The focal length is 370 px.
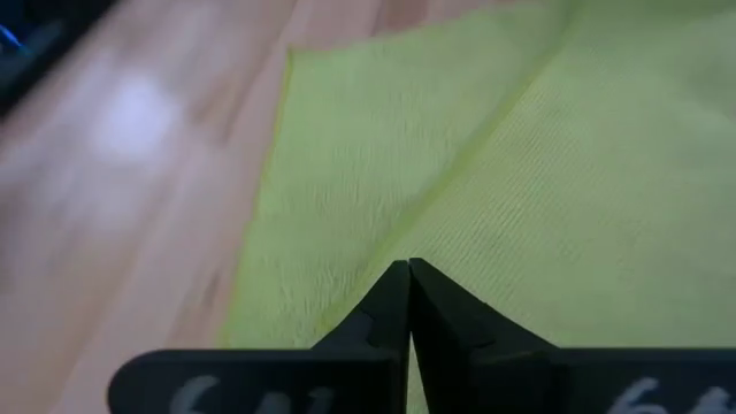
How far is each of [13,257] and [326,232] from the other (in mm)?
199

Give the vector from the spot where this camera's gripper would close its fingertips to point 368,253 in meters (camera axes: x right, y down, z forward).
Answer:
(-0.011, -0.001, 0.048)

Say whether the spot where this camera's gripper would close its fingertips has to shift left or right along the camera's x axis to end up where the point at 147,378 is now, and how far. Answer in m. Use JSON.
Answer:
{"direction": "left", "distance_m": 0.032}

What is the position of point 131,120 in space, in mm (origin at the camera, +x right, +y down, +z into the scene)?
(-175, -66, 270)

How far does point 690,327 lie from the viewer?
0.114 m

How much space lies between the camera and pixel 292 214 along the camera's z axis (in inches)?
7.11

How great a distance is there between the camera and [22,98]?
336mm

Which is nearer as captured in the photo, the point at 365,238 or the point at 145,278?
the point at 365,238

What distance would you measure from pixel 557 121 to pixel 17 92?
0.443 metres

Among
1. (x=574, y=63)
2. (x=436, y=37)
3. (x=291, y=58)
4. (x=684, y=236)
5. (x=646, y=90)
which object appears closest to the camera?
(x=684, y=236)

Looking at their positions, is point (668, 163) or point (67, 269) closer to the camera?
point (668, 163)

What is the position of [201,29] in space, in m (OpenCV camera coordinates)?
(-0.149, -0.160, 0.325)

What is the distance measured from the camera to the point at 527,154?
16.4cm

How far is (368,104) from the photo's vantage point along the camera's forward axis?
8.28 inches

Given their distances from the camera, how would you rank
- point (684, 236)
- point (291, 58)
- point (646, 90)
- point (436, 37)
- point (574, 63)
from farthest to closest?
point (291, 58) → point (436, 37) → point (574, 63) → point (646, 90) → point (684, 236)

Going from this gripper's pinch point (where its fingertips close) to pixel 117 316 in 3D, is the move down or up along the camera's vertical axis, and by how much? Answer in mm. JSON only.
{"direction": "down", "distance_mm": 31}

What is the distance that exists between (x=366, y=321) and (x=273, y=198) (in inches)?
5.30

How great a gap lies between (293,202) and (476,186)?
87mm

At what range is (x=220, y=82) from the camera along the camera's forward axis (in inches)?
10.48

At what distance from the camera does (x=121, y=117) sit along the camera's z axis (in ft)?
0.907

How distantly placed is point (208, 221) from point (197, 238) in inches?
0.41

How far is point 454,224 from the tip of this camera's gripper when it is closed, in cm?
5.3

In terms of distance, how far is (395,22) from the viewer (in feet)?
0.818

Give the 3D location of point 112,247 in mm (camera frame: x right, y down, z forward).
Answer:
(-141, 20, 201)

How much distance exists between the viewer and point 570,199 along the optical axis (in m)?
0.147

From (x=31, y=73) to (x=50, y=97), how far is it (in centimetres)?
4.1

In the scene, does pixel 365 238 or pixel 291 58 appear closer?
pixel 365 238
